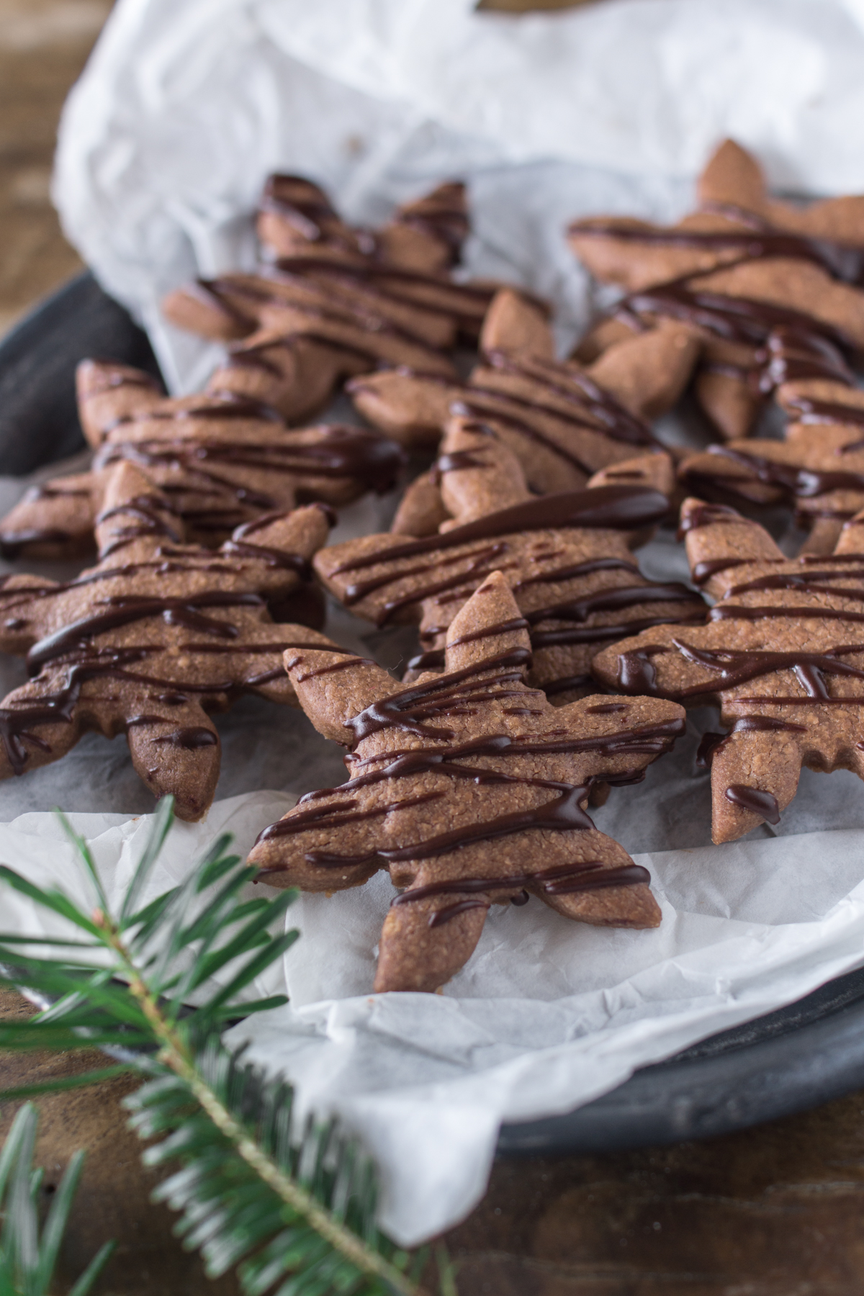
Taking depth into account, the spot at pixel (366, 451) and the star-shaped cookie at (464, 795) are 9.0 centimeters apart.
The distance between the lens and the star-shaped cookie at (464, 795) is 26.0 centimeters.
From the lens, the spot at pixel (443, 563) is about 29.3 centimeters away.
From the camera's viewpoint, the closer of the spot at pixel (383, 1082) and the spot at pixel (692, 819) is the spot at pixel (383, 1082).
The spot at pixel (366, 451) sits 32.2 centimeters from the camera.
